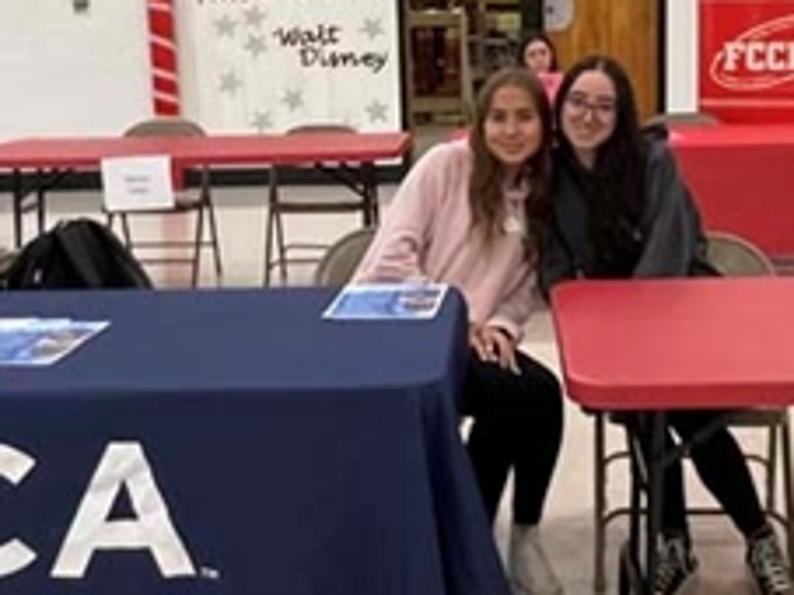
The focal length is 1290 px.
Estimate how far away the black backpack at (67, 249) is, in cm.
296.3
